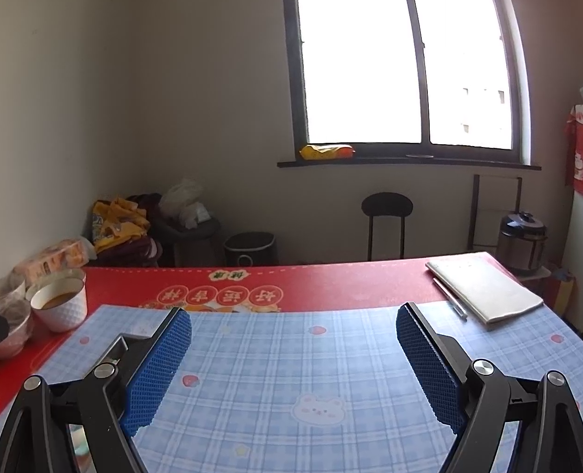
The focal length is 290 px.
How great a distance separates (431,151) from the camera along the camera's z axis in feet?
4.509

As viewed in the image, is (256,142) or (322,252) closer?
(256,142)

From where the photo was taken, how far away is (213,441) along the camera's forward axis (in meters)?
0.264

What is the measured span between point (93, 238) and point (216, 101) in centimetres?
85.1

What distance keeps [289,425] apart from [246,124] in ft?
4.201

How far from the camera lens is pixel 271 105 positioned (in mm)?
1265

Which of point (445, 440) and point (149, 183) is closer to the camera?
point (445, 440)

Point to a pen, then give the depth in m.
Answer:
(451, 298), 0.491 m

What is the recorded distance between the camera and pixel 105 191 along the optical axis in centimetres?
109.9

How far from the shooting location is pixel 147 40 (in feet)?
3.782

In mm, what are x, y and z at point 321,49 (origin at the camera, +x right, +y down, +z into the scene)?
(158, -978, 1269)

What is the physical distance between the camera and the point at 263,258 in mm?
1264

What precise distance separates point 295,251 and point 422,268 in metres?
0.869

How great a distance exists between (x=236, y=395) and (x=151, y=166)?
4.450ft

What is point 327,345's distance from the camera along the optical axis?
1.406ft

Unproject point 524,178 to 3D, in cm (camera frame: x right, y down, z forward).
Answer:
(137.4, -34.3, 125.2)

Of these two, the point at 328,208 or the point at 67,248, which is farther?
the point at 328,208

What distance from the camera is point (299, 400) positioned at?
32.6 centimetres
